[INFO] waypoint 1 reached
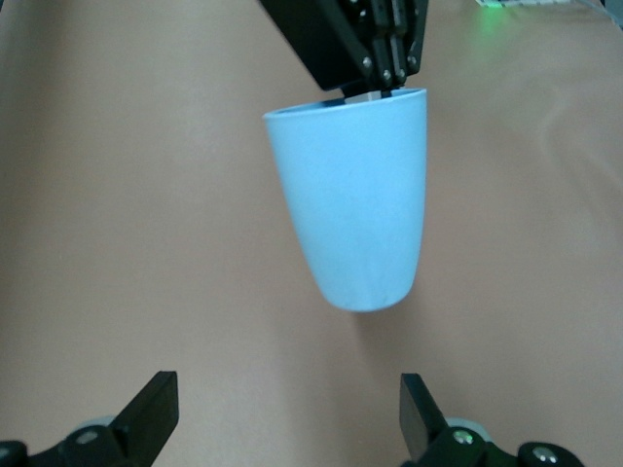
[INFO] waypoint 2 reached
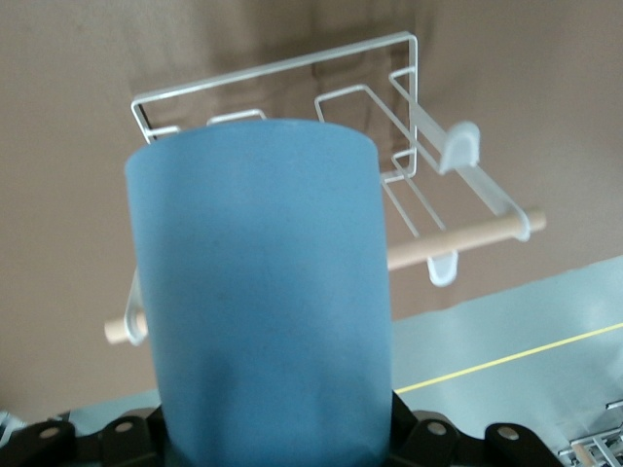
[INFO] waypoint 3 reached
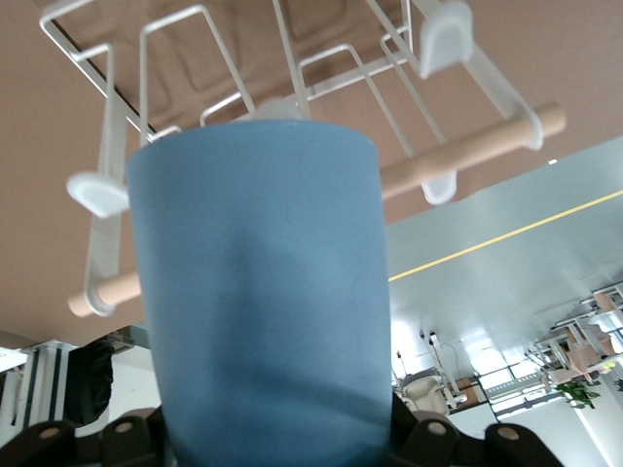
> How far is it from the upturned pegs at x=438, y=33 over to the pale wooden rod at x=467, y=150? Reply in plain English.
It comes to 5.3 cm.
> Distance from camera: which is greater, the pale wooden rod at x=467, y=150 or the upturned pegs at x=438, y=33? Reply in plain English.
That would be the pale wooden rod.
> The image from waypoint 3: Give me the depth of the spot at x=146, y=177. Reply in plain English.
Close to 8.5 cm.
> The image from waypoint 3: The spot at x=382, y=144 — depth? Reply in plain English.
That's 39.4 cm.
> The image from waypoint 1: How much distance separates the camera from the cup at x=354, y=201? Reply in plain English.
19.6 cm.
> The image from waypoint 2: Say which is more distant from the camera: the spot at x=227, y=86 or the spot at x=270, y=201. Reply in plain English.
That's the spot at x=227, y=86.
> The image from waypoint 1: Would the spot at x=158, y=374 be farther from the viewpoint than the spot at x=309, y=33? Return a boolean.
false
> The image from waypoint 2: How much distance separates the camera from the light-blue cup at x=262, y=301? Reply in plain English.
Roughly 8.4 cm.
